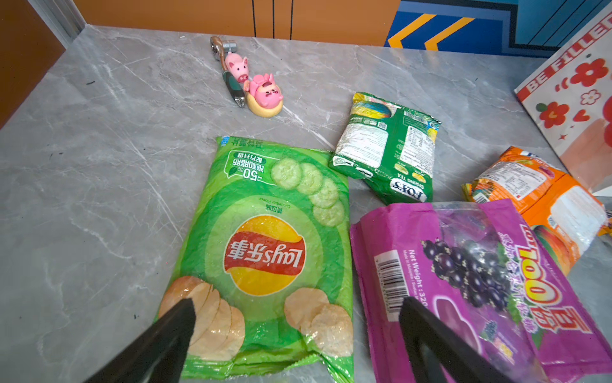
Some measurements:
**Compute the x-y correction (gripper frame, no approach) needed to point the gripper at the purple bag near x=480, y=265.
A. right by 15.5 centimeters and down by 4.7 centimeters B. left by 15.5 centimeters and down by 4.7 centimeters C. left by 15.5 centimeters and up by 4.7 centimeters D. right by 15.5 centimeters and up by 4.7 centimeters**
A

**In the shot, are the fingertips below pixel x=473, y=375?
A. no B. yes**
A

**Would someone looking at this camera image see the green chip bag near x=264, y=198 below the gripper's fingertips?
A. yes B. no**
B

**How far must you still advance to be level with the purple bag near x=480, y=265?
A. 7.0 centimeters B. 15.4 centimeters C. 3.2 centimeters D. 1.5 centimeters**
A

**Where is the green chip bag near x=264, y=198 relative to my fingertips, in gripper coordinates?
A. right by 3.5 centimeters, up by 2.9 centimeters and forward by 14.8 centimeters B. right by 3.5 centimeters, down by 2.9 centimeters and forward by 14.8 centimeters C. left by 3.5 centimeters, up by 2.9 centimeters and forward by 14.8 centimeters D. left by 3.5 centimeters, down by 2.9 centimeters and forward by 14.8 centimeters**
D

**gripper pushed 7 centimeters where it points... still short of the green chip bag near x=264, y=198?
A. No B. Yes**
B

